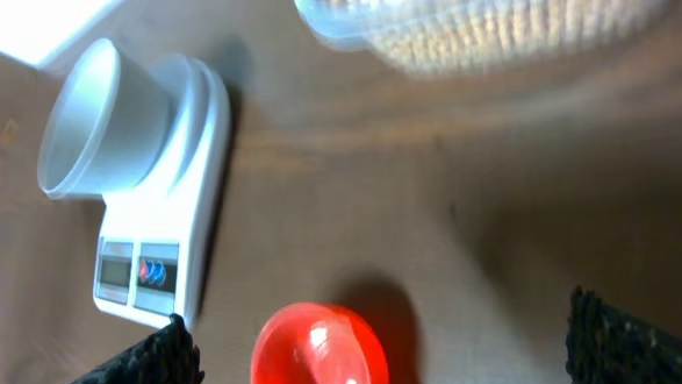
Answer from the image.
Input: How far do I shift left or right to line up with the scale at x=153, y=237? A rough figure will do.
Output: 17 cm left
Input: Along the line the hand is pointing, how far ahead of the fingertips does the scale at x=153, y=237 lie? A rough figure will do.
Output: 18 cm
